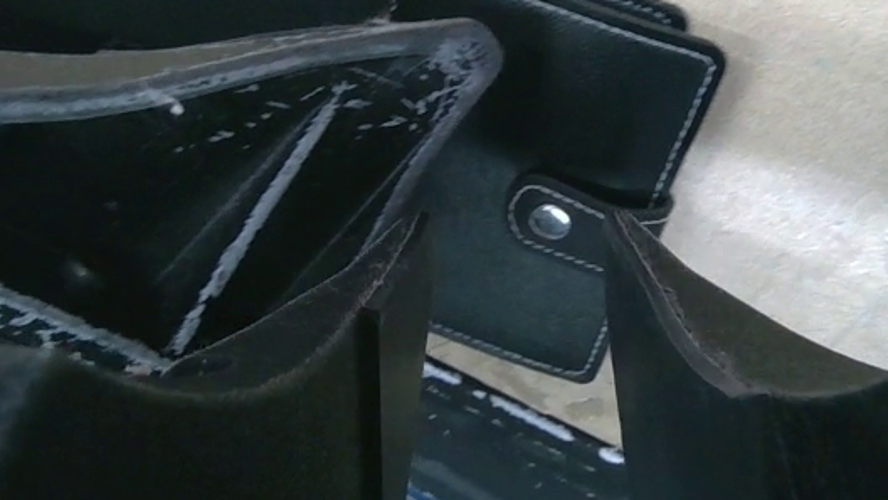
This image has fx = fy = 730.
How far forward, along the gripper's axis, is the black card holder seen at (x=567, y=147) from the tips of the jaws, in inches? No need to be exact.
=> roughly 1in
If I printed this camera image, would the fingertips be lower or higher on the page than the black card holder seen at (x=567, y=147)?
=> lower
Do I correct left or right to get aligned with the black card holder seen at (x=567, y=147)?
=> right
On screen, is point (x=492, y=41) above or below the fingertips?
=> above
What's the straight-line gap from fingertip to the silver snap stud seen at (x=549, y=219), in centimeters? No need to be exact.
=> roughly 3cm
